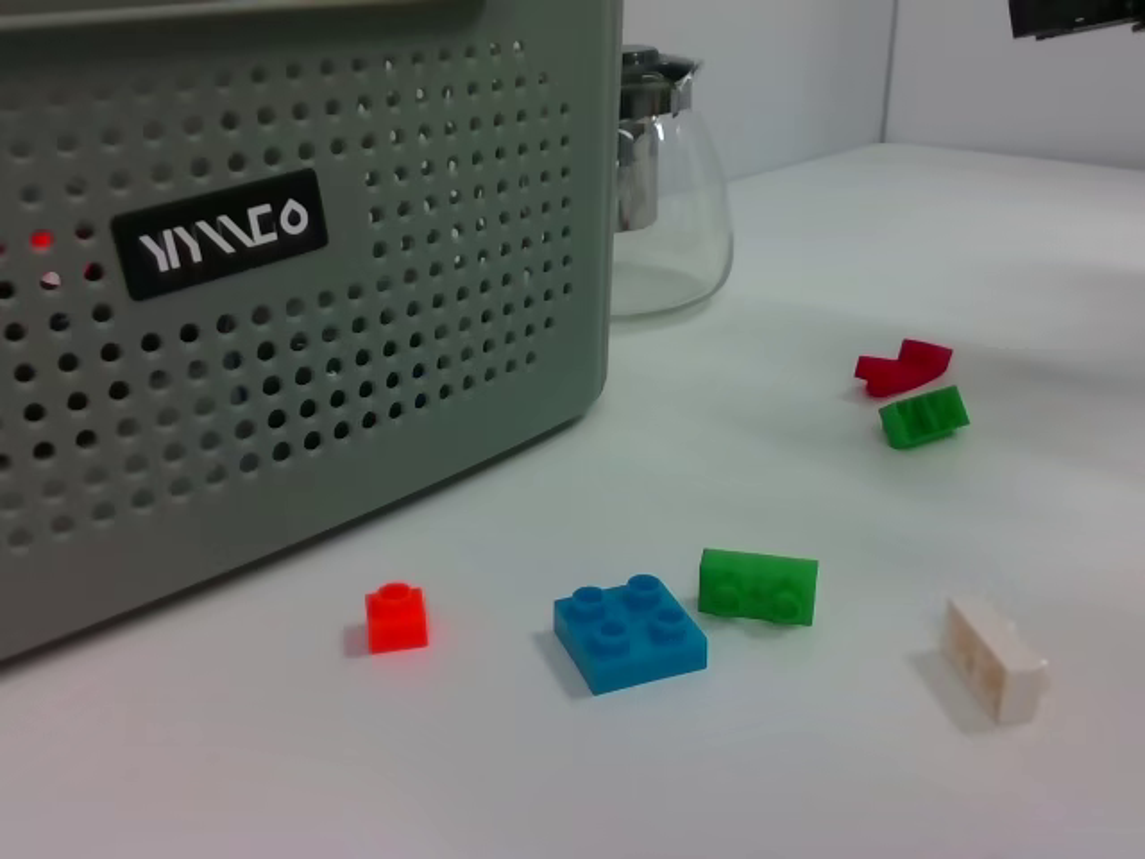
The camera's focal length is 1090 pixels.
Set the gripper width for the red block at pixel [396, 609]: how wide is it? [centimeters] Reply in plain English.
From the image, the width of the red block at pixel [396, 609] is estimated at 1.5 centimetres.
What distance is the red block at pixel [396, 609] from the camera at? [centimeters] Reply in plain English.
The estimated depth of the red block at pixel [396, 609] from the camera is 29.4 centimetres.
